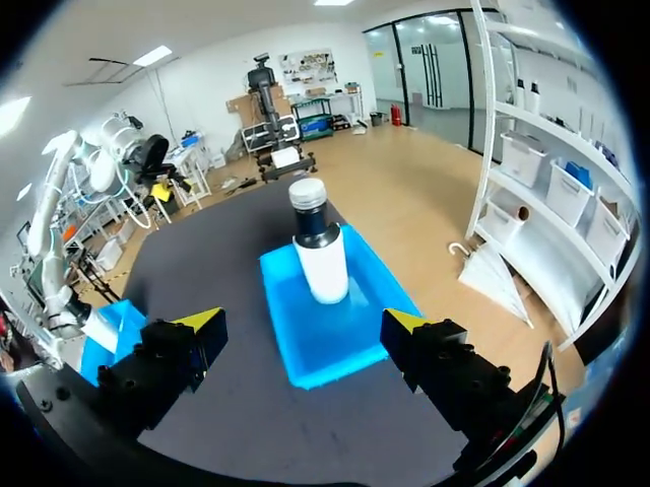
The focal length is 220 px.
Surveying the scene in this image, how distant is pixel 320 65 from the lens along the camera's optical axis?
328.7 cm

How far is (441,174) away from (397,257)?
1.403 metres

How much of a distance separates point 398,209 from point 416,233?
33.5 cm

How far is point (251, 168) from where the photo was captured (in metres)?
3.054

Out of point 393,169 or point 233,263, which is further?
point 393,169

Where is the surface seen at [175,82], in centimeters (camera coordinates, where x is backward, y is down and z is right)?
(-255.2, -287.7, -255.7)

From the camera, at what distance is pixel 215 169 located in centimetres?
349.6

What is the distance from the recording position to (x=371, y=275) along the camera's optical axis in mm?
337

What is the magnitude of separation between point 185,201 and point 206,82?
237.3 centimetres

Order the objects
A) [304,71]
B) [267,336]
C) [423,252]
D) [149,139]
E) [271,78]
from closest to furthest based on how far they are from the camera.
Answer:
[267,336], [149,139], [423,252], [271,78], [304,71]

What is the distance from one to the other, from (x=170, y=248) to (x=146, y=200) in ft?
7.740

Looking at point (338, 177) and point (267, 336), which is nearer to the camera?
point (267, 336)

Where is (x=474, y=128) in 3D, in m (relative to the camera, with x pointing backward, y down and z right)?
(-2.166, -1.602, 2.353)

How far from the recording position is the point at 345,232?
1.241 ft

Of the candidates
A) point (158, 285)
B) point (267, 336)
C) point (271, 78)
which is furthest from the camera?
point (271, 78)

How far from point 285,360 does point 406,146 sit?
126.99 inches

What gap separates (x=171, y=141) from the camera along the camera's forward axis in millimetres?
3201

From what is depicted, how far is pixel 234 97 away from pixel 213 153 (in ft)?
3.867

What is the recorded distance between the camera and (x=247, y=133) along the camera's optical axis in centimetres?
318.0

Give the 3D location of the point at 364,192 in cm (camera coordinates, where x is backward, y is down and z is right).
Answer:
(-203.7, -44.7, 49.4)

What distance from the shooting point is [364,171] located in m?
2.343

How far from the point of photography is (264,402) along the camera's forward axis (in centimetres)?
23.5

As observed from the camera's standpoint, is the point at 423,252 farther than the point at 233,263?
Yes
